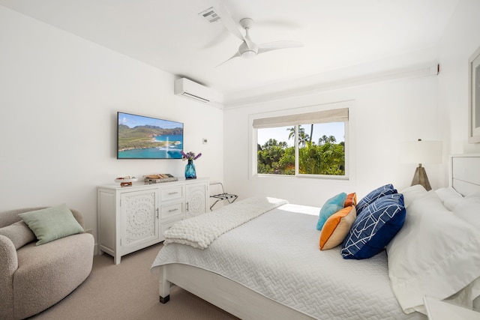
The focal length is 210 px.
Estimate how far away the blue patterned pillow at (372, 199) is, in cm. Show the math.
Edge pixels: (355, 208), (394, 187)
True size ≈ 37.7 cm
Apparent size = sqrt((394 - 355)^2 + (208 - 187)^2) = 44 px
Depth = focal length * true size / apparent size = 210 * 37.7 / 44 = 179.9 cm
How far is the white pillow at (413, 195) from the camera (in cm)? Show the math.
Edge pixels: (404, 206), (427, 190)
True size ≈ 22.5 cm
Apparent size = sqrt((427 - 404)^2 + (206 - 190)^2) = 28 px
Depth = focal length * true size / apparent size = 210 * 22.5 / 28 = 168.8 cm
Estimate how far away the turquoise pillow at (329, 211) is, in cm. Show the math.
Edge pixels: (347, 194), (316, 225)
True size ≈ 38.0 cm
Apparent size = sqrt((347 - 316)^2 + (225 - 194)^2) = 44 px
Depth = focal length * true size / apparent size = 210 * 38.0 / 44 = 181.4 cm
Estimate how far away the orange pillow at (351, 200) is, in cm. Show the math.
Edge pixels: (350, 193), (350, 206)
True size ≈ 12.1 cm
Apparent size = 206 - 193 = 13 px
Depth = focal length * true size / apparent size = 210 * 12.1 / 13 = 195.5 cm
